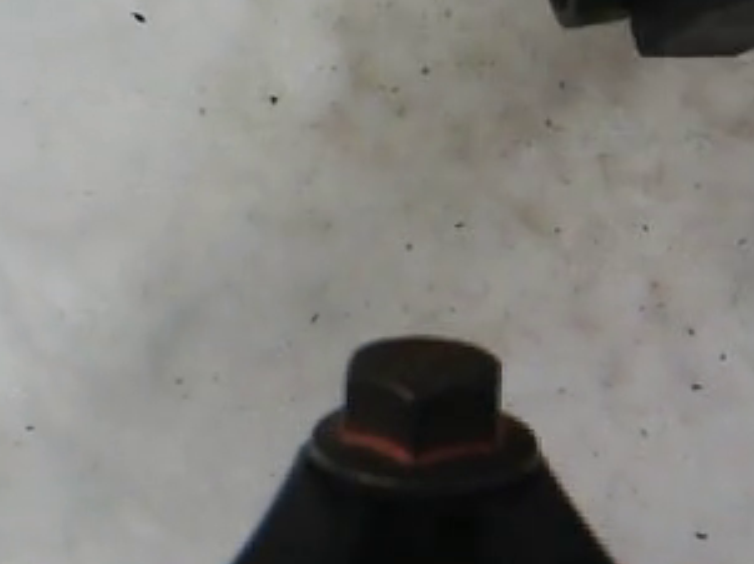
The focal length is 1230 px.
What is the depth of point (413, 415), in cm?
10.2
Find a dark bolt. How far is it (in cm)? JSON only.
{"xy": [420, 393], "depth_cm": 10.2}
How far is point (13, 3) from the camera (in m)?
0.261
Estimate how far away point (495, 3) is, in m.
0.267
